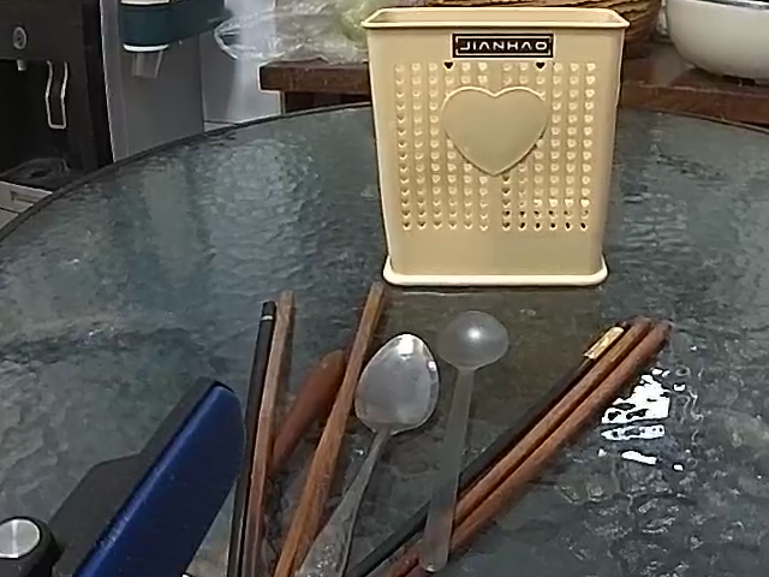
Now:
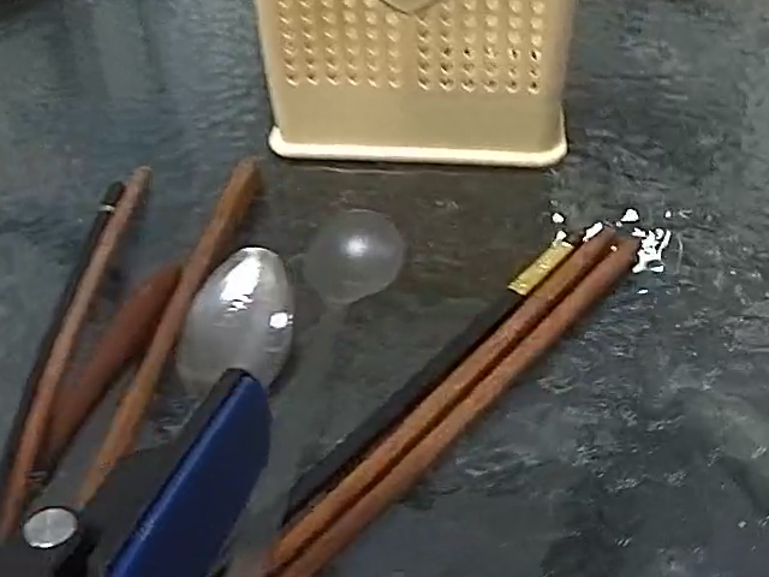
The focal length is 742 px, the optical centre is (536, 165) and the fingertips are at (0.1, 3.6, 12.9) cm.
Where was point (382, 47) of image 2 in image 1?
[475, 201]
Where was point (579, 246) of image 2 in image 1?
[628, 328]
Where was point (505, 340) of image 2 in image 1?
[584, 388]
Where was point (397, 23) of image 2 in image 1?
[486, 183]
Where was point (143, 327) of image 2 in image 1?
[327, 390]
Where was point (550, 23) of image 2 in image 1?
[595, 180]
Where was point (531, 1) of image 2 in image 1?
[581, 164]
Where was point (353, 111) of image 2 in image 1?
[452, 249]
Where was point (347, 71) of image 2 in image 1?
[448, 219]
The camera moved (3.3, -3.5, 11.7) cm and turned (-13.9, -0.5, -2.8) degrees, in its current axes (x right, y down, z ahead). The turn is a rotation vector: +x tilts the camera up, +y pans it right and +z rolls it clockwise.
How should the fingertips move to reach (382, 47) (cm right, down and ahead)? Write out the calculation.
Same point in image 1: (475, 201)
Lens distortion: small
Without the rotation = (475, 201) rotated by (13.9, 0.5, 2.8) degrees = (483, 16)
Parallax in x = 483 - 382 = 101 px
Pixels from centre = 483 - 536 = -53 px
Depth = (focal length * move right - pixels from centre * move ahead) / parallax = (742 * 3.3 - (-53) * 11.7) / 101 = (2448.6 - (-620.1)) / 101 = 3068.7 / 101 = 30.4 cm
Right of the camera: about -6.5 cm
Down from the camera: about -5.0 cm
From the fingertips = (right, down, depth) - fingertips = (-6.5, -5.0, 30.4) - (0.1, 3.6, 12.9) = (-6.6, -8.6, 17.5) cm
Is that point where the fingertips would close? no
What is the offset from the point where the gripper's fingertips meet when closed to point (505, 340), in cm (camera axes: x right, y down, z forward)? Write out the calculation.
Same point in image 1: (584, 388)
Lens distortion: small
Without the rotation = (584, 388) rotated by (13.9, 0.5, 2.8) degrees = (582, 204)
Parallax in y = 204 - 340 = -136 px
Pixels from centre = 204 - 165 = 39 px
Depth = (focal length * move down - pixels from centre * move ahead) / parallax = (742 * (-3.5) - 39 * 11.7) / (-136) = (-2597 - 456.3) / (-136) = -3053.3 / (-136) = 22.5 cm
Right of the camera = (x - centre x) * depth / focal length = (505 - 536) * 22.5 / 742 = -0.9 cm
Down from the camera = (y - centre y) * depth / focal length = (340 - 165) * 22.5 / 742 = 5.3 cm
From the fingertips = (right, down, depth) - fingertips = (-0.9, 5.3, 22.5) - (0.1, 3.6, 12.9) = (-1.0, 1.7, 9.6) cm
Is that point where the fingertips would close? no
